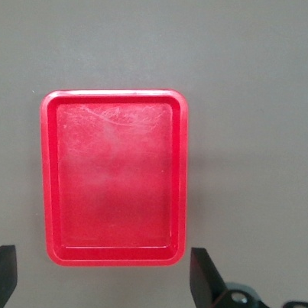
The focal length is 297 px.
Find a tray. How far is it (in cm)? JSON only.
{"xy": [53, 183], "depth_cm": 55.8}
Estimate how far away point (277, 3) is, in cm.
53.1
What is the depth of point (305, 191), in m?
0.574
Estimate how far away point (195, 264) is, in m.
0.135
